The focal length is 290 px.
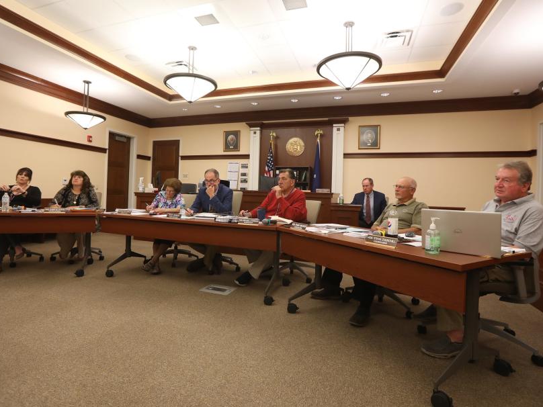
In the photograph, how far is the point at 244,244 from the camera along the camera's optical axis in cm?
277

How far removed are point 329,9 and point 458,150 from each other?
4.25 m

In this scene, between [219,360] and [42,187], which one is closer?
[219,360]

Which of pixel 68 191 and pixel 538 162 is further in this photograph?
pixel 538 162

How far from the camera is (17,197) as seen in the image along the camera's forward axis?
12.4 feet

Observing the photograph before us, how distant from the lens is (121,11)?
383 centimetres

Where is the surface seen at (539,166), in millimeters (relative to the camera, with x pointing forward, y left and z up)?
(5632, -5048, 691)

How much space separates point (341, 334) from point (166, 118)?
7617mm

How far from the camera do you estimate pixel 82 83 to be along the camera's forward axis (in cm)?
558

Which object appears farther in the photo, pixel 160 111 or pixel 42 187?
pixel 160 111

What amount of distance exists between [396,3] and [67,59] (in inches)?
192

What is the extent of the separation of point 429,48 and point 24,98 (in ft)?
23.4

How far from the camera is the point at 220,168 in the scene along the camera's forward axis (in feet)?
24.9

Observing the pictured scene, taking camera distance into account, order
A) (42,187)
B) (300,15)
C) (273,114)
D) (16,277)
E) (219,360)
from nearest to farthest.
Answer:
(219,360) → (16,277) → (300,15) → (42,187) → (273,114)

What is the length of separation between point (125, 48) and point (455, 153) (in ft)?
21.9

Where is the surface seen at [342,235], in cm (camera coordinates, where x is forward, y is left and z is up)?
(219, -53, -24)

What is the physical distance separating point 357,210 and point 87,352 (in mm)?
4436

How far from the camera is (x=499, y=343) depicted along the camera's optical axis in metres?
2.12

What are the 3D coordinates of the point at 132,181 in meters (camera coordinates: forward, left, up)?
(7.78, 3.78, 0.61)

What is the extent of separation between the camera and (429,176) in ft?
20.8

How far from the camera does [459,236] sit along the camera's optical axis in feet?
5.25

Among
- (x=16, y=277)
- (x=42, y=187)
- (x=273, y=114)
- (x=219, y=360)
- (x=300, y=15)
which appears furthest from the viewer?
(x=273, y=114)

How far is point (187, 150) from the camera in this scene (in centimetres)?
791
